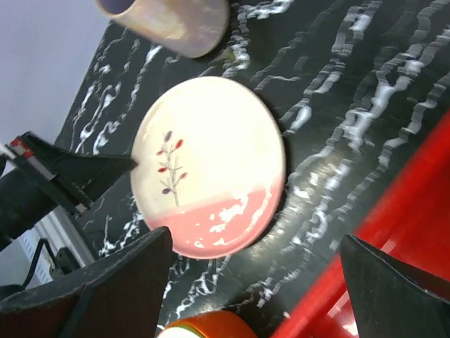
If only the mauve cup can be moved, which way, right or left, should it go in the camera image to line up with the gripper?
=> right
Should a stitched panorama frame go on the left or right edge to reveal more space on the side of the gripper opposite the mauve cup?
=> right
